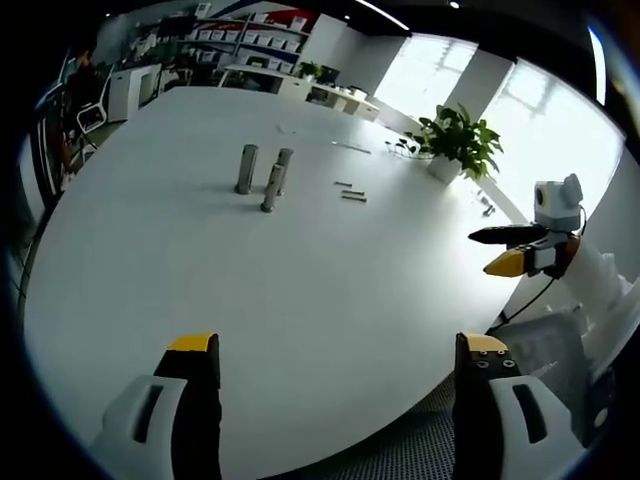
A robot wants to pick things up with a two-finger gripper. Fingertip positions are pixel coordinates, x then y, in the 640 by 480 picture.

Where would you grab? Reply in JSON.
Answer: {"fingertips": [[258, 185], [285, 193]]}

